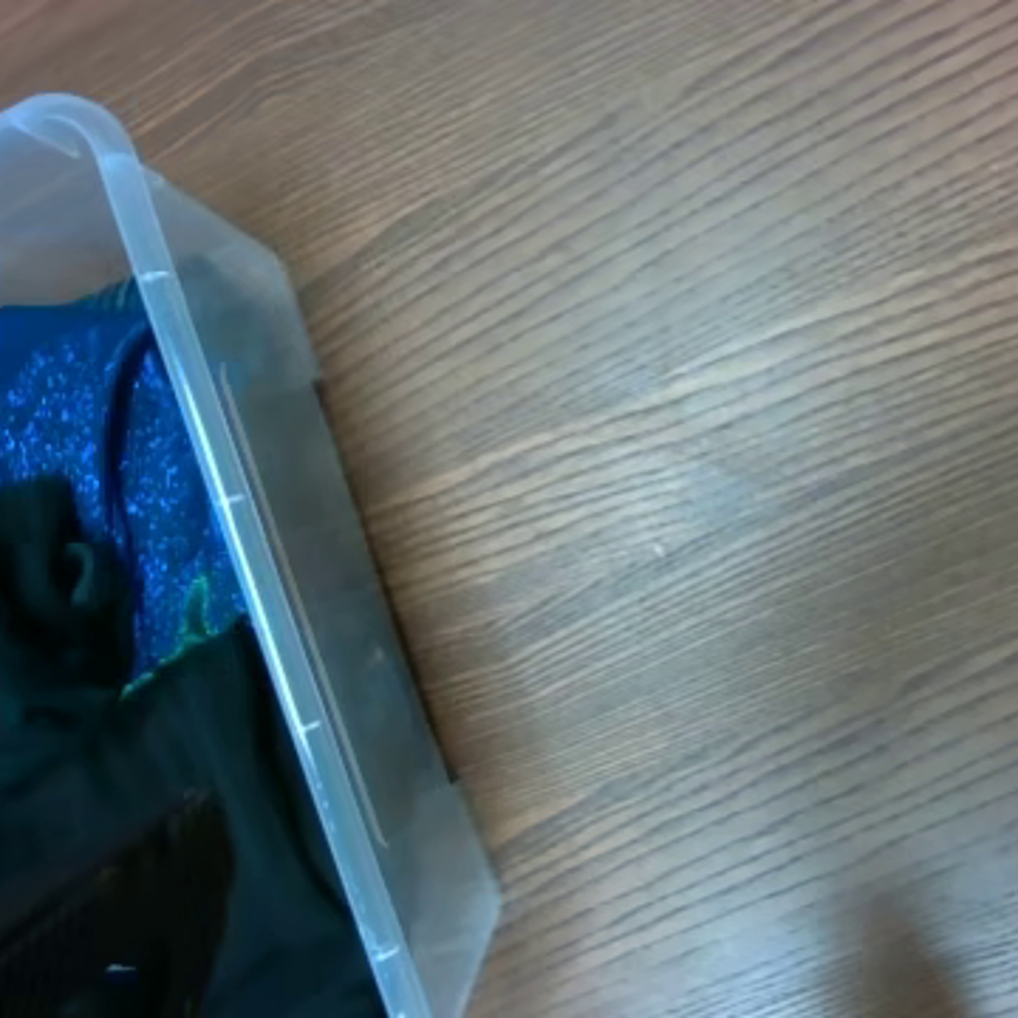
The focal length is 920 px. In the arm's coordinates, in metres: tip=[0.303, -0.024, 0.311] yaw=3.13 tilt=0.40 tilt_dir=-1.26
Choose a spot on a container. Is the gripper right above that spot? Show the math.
Container: pixel (18, 216)
Where the gripper would land: (726, 546)
Gap right in the picture ≈ -0.277 m
Gap up in the picture ≈ 0.133 m
Picture right, in the arm's axes = (cos(yaw), sin(yaw)) = (cos(3.13), sin(3.13)) = (-1.000, 0.012)
Picture up, in the arm's axes = (-sin(yaw), cos(yaw)) = (-0.012, -1.000)
Move = gap right × picture right + gap up × picture up = -0.277 × (-1.000, 0.012) + 0.133 × (-0.012, -1.000) = (0.275, -0.136) m
Goal = tip + move = (0.303, -0.024) + (0.275, -0.136) = (0.578, -0.160) m
Length of the move = √(0.275² + (-0.136)²) = 0.307 m
Lined up (within 0.02 m)? 0.307 ≥ 0.02, so no
